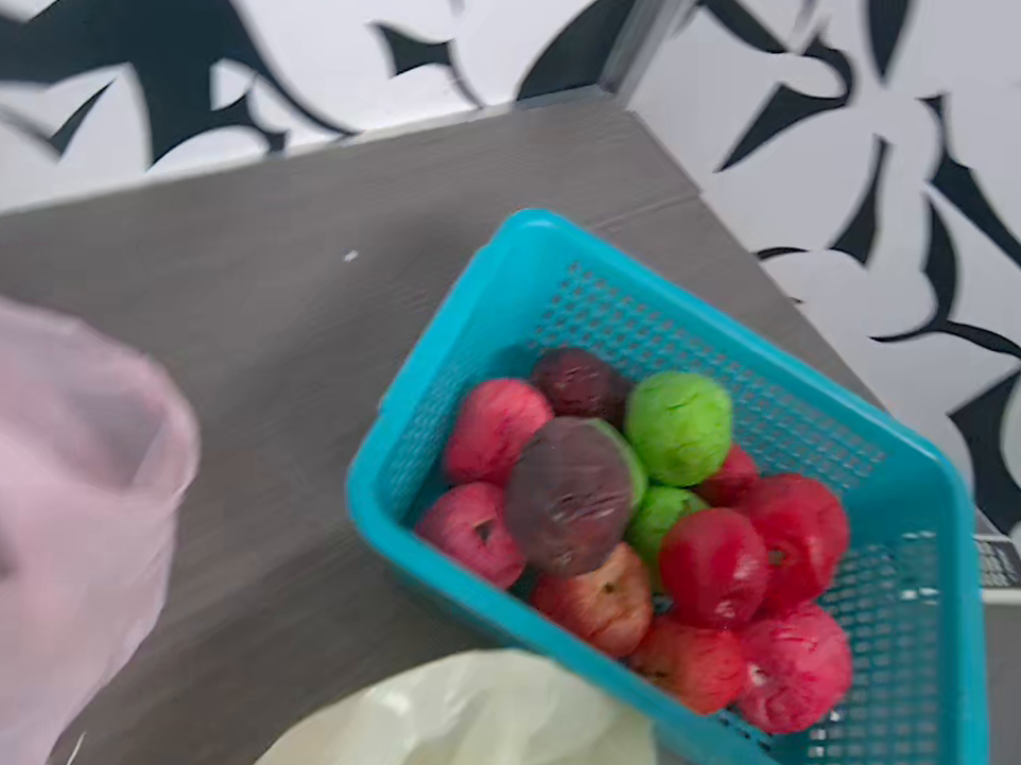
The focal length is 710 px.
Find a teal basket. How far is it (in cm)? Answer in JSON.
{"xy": [550, 289], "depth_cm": 50.3}
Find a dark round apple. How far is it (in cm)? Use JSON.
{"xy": [571, 479], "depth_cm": 36.8}
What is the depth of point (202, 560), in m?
0.409
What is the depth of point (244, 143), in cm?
58.1
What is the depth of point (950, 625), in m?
0.413
